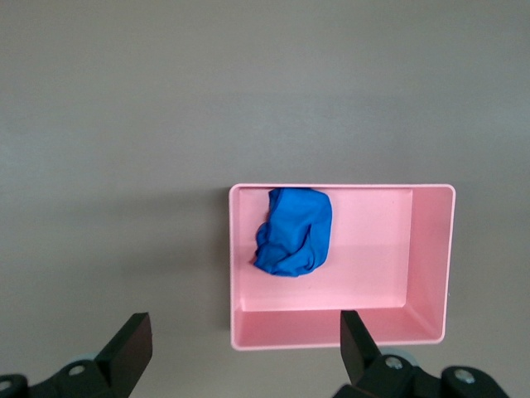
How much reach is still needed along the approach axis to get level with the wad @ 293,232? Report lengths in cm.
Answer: 33.9 centimetres
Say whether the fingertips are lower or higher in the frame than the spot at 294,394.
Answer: Higher
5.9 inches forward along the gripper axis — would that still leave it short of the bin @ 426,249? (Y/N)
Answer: Y
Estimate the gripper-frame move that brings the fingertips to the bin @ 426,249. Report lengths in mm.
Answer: Right: 275 millimetres; down: 61 millimetres; forward: 348 millimetres
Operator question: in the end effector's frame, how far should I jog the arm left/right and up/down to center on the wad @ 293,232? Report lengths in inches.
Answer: Right: 2.2 inches; down: 1.2 inches
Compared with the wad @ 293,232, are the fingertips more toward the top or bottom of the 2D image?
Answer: Bottom
